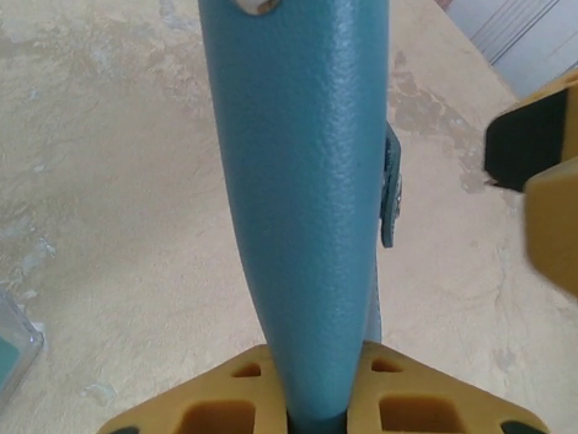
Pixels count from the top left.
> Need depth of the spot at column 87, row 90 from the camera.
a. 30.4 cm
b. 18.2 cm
a
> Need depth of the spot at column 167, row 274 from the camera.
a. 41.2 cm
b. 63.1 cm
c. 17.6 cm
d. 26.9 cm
d
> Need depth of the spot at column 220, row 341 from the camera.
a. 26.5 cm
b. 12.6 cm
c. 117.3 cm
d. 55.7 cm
a
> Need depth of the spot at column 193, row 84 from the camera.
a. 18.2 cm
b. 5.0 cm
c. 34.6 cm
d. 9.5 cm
c
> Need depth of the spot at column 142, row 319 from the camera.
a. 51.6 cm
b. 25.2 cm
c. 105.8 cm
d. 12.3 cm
b
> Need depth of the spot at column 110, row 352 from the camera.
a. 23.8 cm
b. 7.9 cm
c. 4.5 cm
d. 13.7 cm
a
